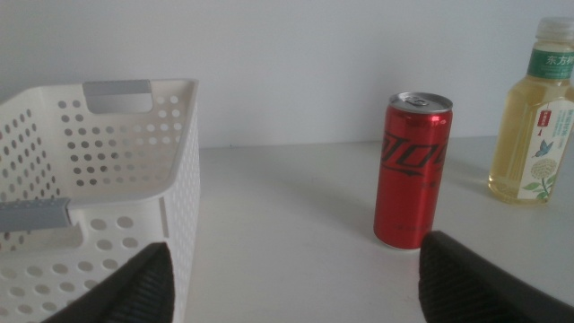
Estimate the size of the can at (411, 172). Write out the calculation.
True size ≈ 15.4 cm
Opposite edges: (403, 249), (421, 93)
Size in the image = √((421 − 403)² + (249 − 93)²) = 157 px
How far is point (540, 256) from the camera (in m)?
0.400
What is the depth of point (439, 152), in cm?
34.8
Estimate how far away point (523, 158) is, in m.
0.461
